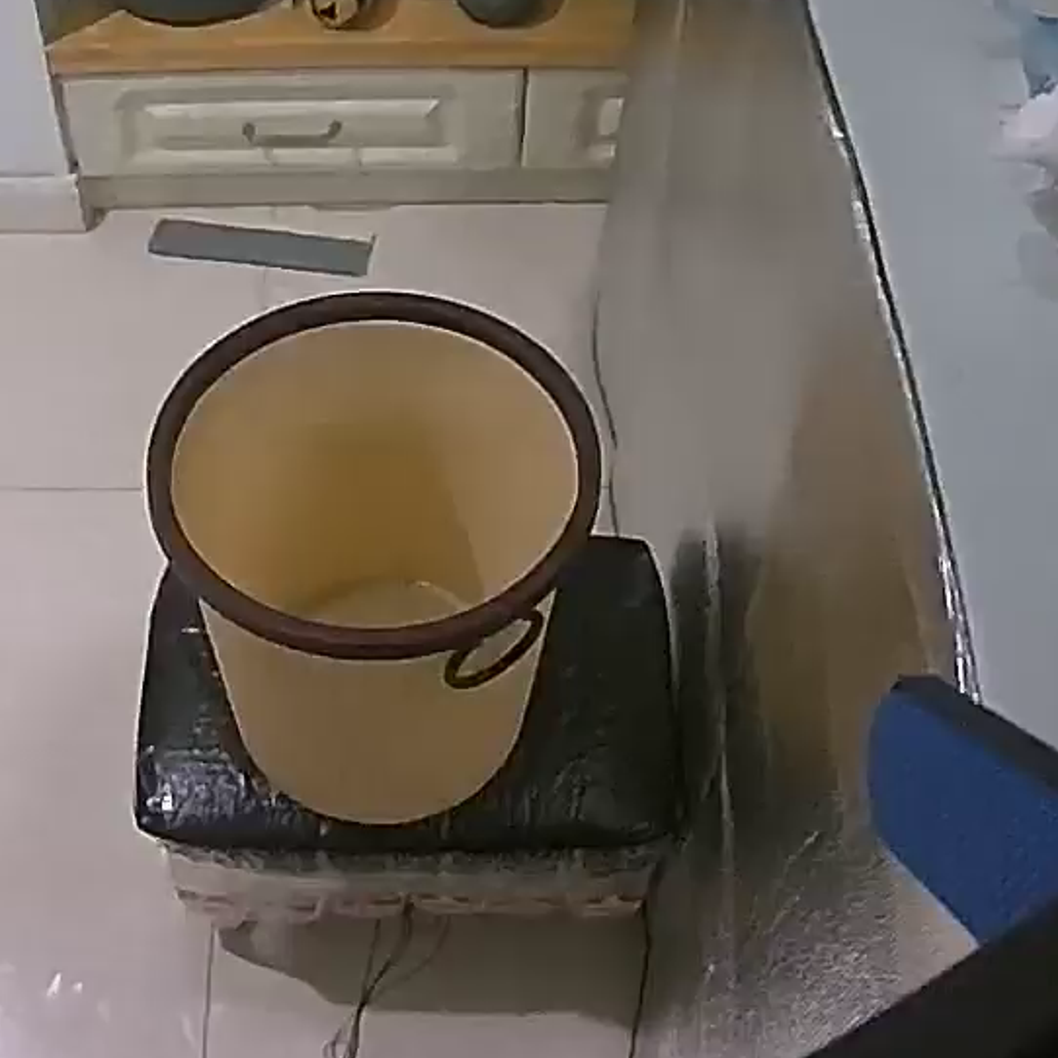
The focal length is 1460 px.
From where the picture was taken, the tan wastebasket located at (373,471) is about 95.4 centimeters away.
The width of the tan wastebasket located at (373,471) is 22.9 centimeters.
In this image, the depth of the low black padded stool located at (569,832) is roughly 92.5 centimeters.
